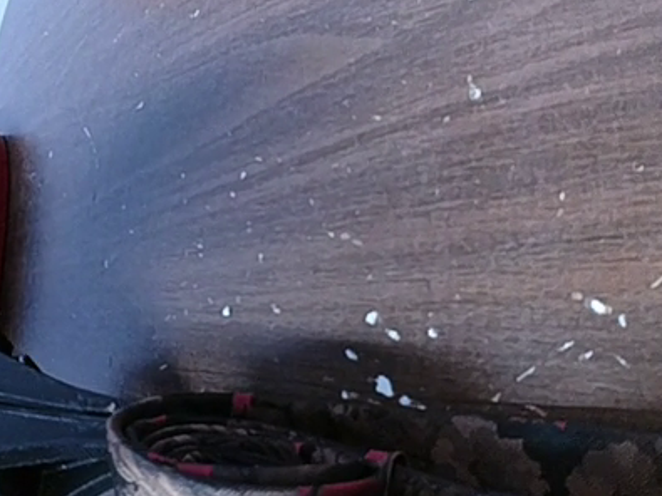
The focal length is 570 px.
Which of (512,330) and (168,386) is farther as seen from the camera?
(168,386)

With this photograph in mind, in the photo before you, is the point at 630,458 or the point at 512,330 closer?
the point at 630,458

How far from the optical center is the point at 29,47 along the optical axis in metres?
0.43

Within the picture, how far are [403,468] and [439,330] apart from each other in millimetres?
29

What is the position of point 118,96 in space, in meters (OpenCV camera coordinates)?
(-0.101, -0.073, 0.253)

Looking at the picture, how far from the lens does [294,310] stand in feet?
0.47

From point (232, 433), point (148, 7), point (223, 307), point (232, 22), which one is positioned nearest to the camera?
point (232, 433)

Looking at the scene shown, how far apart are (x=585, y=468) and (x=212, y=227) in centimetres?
13.0

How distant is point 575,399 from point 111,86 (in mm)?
252

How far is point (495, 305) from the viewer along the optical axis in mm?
106

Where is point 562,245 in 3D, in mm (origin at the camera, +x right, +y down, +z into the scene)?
(42, -1, 98)

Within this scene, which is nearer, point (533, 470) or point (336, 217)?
point (533, 470)

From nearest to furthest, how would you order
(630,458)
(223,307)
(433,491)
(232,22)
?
(630,458)
(433,491)
(223,307)
(232,22)

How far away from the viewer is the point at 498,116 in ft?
0.37

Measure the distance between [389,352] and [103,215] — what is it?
0.558 feet

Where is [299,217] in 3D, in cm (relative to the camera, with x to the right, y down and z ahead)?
(-0.8, -0.8, 14.9)

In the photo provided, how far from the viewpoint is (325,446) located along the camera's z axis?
115 millimetres

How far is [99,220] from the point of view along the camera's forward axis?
0.793 feet

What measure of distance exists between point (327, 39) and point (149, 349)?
0.12 meters

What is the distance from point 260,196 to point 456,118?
6.5 cm

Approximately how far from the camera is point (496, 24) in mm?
115

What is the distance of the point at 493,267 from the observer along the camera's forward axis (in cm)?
10.8

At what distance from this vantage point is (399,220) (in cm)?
12.6
